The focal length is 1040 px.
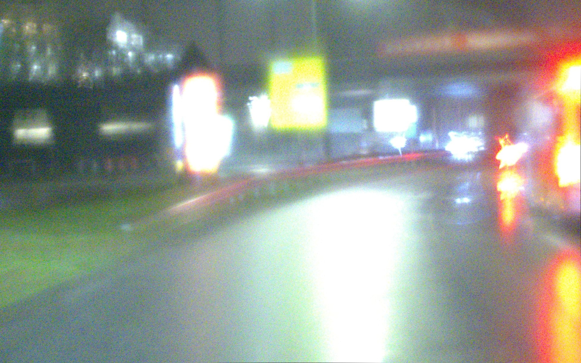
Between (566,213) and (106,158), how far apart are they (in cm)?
5028

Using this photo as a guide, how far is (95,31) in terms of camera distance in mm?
17656

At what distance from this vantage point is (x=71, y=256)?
13.4 m

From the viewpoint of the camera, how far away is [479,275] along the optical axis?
12.7 meters

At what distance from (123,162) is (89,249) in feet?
184

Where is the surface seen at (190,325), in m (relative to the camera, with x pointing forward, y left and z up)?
(9.01, 0.86, -1.28)

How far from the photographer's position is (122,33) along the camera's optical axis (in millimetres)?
17772

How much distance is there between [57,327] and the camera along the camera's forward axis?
8.86 m

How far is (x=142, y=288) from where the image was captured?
37.5ft

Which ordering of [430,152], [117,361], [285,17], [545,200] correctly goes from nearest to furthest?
[117,361], [545,200], [285,17], [430,152]

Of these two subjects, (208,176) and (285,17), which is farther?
(285,17)

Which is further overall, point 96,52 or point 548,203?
point 548,203

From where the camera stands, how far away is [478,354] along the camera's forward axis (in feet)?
25.6

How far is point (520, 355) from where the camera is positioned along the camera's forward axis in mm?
7836

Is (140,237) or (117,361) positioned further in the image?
(140,237)

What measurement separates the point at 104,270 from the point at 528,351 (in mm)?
6222

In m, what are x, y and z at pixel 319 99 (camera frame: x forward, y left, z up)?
(45.88, -1.37, 3.45)

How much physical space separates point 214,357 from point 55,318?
2.30m

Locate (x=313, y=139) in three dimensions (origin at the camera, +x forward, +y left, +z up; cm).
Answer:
(4611, -111, 170)

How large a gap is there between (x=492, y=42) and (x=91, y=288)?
166 ft

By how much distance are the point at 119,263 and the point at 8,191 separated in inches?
213

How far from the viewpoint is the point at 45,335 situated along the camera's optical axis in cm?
846

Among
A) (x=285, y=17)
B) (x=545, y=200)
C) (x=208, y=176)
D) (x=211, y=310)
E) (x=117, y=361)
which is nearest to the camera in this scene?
(x=117, y=361)
